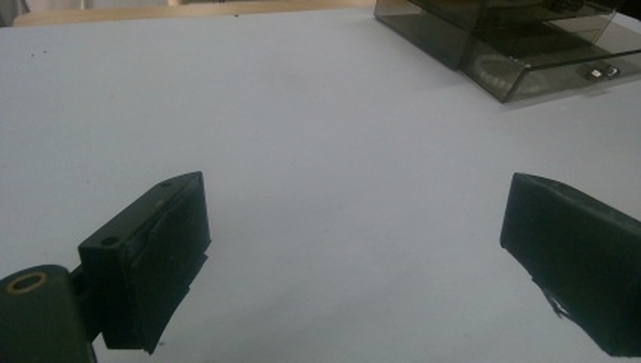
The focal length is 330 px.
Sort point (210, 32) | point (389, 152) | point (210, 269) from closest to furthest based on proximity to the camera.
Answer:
1. point (210, 269)
2. point (389, 152)
3. point (210, 32)

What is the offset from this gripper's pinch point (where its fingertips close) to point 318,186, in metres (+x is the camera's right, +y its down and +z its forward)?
(-0.011, 0.001, 0.064)

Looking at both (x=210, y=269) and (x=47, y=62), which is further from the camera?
(x=47, y=62)

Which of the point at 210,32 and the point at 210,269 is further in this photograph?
the point at 210,32

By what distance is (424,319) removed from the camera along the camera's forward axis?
0.129 m

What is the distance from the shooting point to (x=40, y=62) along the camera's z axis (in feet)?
0.773

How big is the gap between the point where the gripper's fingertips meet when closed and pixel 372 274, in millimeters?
50

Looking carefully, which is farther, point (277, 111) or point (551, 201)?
point (277, 111)

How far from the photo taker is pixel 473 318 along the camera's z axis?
0.434ft

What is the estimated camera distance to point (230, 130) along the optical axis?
0.202m

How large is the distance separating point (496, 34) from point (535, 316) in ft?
0.842

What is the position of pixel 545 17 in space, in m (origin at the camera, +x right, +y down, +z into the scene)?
(0.213, -0.156, 0.308)

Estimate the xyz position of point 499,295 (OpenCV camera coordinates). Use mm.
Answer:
(77, 49, 141)

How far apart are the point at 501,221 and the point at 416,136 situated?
0.251ft

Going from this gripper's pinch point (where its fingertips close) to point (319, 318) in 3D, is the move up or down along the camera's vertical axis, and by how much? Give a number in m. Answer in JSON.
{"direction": "down", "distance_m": 0.050}

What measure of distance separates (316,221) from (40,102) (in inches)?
7.49

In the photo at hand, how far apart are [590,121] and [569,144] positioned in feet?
0.174

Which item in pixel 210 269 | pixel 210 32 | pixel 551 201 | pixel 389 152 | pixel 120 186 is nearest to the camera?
pixel 551 201

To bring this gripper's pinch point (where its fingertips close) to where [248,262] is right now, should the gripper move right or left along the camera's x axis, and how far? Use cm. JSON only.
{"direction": "left", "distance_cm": 4.0}

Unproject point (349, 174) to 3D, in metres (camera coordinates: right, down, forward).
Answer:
(0.017, -0.004, 0.186)

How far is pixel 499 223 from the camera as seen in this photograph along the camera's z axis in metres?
0.171

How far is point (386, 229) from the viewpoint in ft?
0.525

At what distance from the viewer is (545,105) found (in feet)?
0.905

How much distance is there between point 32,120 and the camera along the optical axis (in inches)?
7.44

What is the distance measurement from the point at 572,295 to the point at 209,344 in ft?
0.358

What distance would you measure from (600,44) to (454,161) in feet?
1.084

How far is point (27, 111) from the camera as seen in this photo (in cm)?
19.4
